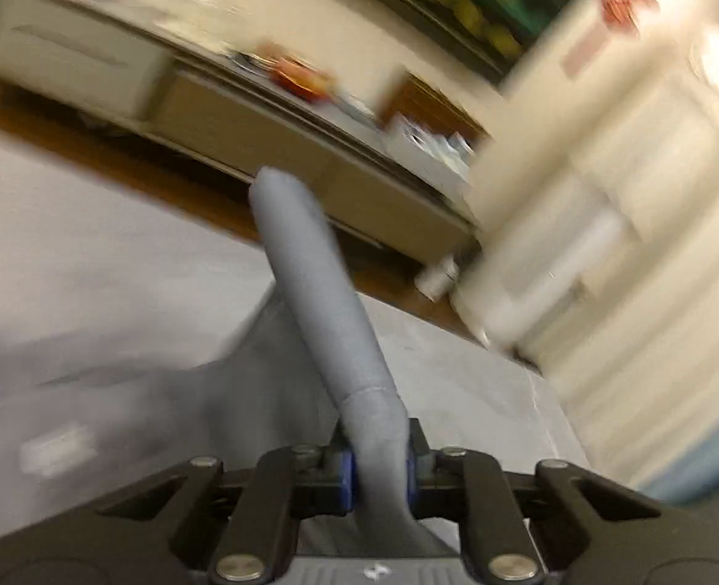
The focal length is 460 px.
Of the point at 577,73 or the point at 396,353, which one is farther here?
the point at 577,73

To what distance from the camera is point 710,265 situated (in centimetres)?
141.5

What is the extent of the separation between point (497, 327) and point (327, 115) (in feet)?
3.794

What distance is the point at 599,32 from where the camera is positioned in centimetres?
153.8

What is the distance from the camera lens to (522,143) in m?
1.861

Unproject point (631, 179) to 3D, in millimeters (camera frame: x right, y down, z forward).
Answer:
(1046, -455, 1509)

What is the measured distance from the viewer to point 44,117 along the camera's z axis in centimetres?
115.0

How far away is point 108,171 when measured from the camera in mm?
1171

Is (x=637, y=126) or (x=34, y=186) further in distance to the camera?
(x=637, y=126)

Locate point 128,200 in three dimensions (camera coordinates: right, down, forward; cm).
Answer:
(-23.5, -9.6, 41.6)

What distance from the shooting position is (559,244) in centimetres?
172.2

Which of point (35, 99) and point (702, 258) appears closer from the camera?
point (35, 99)

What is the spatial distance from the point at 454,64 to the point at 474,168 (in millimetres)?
485

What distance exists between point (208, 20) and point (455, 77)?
3.137 ft

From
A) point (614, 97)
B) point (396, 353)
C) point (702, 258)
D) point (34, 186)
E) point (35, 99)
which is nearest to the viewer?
point (34, 186)

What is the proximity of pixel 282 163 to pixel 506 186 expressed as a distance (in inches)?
44.36

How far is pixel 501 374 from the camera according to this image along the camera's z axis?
0.661 meters

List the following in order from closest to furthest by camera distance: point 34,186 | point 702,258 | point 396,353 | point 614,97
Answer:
point 34,186 → point 396,353 → point 702,258 → point 614,97

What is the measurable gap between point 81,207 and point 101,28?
1.023 meters

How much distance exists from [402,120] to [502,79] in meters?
0.476

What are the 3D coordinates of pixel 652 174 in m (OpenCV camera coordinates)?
(1.133, -0.481, 1.471)

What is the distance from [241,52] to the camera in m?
1.234

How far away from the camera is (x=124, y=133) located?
1315mm
